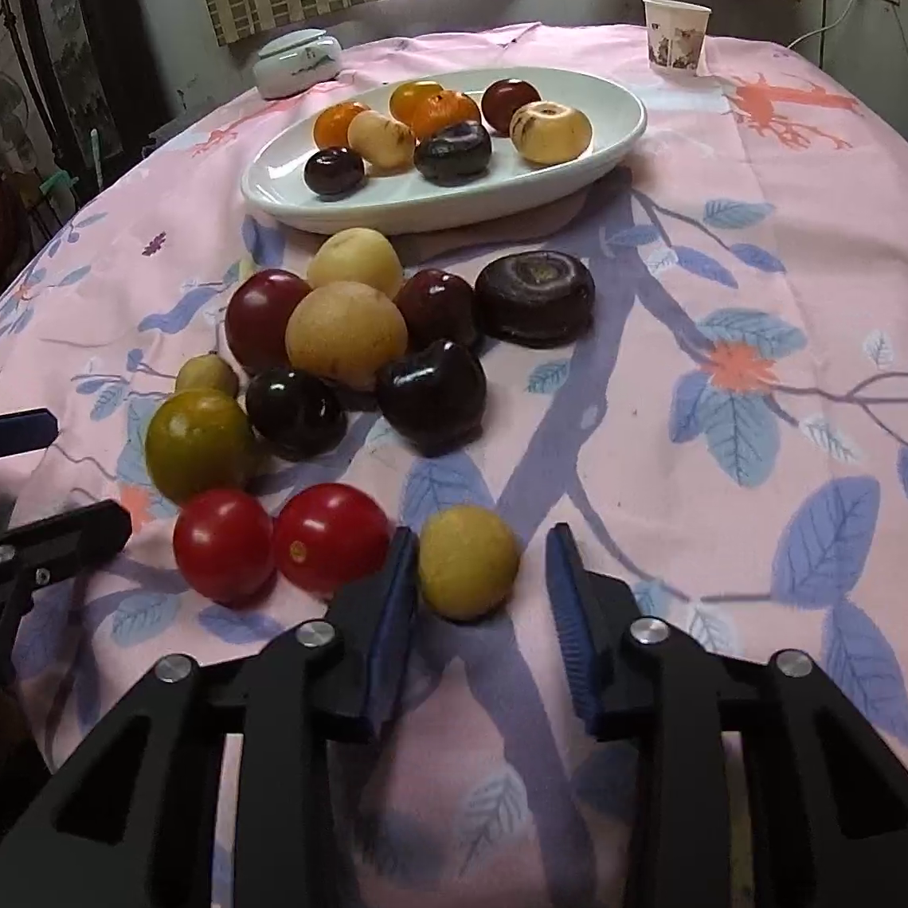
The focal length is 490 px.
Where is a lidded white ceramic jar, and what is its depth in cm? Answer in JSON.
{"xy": [297, 62], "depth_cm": 51.7}
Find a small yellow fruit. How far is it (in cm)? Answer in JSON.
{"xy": [467, 561], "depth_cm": 10.8}
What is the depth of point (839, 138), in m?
0.263
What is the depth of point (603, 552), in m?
0.125
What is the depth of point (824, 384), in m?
0.141
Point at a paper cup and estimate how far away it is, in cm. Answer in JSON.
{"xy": [678, 41], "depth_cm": 35.9}
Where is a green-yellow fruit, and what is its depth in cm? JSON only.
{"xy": [197, 446], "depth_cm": 12.6}
